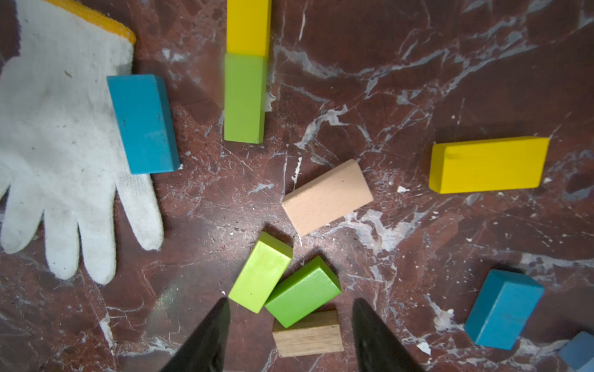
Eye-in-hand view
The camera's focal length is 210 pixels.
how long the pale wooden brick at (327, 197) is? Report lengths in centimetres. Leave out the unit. 5.9
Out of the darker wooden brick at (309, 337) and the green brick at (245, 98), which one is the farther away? darker wooden brick
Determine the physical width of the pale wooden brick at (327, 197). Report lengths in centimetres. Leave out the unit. 3.2
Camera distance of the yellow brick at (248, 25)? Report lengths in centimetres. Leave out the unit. 12.4
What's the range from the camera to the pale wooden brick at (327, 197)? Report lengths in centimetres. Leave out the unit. 14.7
